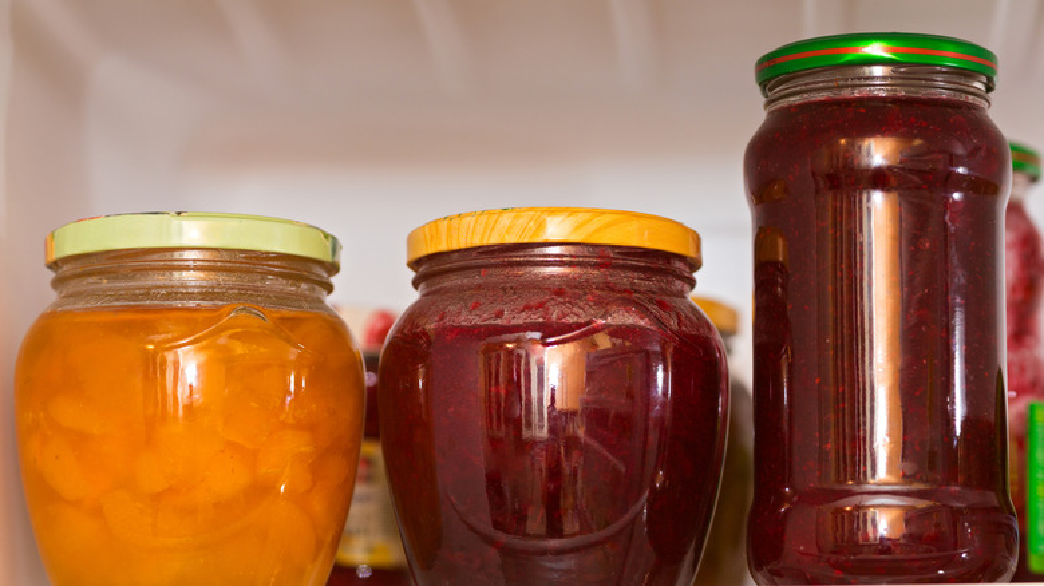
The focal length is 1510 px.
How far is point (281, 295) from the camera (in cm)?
45.0
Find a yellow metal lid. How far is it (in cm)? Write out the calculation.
Pixel: (553, 232)
Endpoints: (411, 232), (698, 234)
Apparent size = sqrt((698 - 411)**2 + (234 - 232)**2) = 287 px
Actual size ~ 8.1 cm
Distance = focal length * actual size / apparent size = 1510 * 8.1 / 287 = 42.6 cm
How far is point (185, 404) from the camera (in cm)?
41.4
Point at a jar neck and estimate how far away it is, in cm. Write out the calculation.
Pixel: (189, 278)
Endpoints: (52, 278), (328, 278)
Apparent size = 328 - 52 = 276 px
Actual size ~ 8.0 cm
Distance = focal length * actual size / apparent size = 1510 * 8.0 / 276 = 43.8 cm
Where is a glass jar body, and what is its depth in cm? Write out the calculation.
Pixel: (881, 332)
Endpoints: (877, 67), (881, 577)
Apparent size = sqrt((881 - 877)**2 + (577 - 67)**2) = 510 px
Actual size ~ 14.0 cm
Distance = focal length * actual size / apparent size = 1510 * 14.0 / 510 = 41.5 cm
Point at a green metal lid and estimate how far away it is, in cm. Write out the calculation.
Pixel: (193, 236)
Endpoints: (51, 233), (335, 238)
Apparent size = sqrt((335 - 51)**2 + (238 - 233)**2) = 284 px
Actual size ~ 8.1 cm
Distance = focal length * actual size / apparent size = 1510 * 8.1 / 284 = 43.1 cm
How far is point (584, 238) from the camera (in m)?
0.424
